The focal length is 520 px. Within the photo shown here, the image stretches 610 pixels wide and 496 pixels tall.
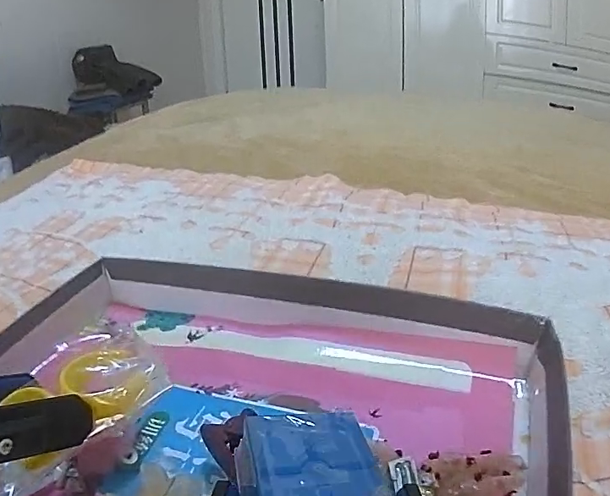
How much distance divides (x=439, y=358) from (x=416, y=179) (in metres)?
0.39

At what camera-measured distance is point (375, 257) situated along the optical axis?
413 millimetres

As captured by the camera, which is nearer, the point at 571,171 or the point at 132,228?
the point at 132,228

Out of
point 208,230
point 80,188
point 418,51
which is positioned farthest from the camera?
point 418,51

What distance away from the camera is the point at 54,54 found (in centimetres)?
211.6

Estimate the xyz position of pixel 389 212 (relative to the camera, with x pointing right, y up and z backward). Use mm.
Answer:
(81, 35, -501)

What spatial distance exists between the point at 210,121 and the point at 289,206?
26.22 inches

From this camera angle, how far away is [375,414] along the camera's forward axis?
0.826ft

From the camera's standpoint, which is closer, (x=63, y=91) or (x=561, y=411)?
(x=561, y=411)

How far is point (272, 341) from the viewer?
0.32 m

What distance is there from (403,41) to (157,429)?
2562 mm

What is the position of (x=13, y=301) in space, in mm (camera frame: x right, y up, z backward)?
(-241, -32, -381)

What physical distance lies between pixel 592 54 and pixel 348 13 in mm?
1217

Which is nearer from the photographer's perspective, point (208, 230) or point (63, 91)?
point (208, 230)

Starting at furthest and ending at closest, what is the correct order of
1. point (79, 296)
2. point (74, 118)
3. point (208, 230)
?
point (74, 118) → point (208, 230) → point (79, 296)

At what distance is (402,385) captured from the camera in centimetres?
27.3

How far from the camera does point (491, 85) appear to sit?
7.867 ft

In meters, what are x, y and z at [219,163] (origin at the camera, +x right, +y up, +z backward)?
(-0.119, 0.122, -0.727)

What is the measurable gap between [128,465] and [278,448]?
5.80 inches

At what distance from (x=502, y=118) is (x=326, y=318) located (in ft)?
3.40

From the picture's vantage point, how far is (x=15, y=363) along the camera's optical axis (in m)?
0.28

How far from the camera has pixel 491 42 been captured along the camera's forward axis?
2.32 meters

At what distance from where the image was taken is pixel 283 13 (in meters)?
3.07
